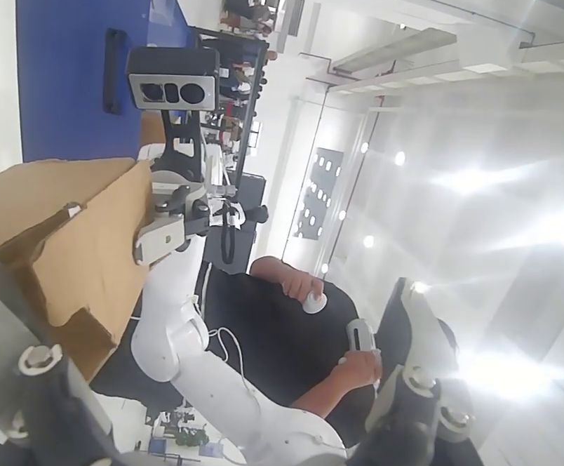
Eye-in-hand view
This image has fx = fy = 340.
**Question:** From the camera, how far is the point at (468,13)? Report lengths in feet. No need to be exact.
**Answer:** 17 feet

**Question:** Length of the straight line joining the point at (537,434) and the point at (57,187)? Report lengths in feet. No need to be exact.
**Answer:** 20 feet

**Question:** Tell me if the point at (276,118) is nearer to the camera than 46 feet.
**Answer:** yep

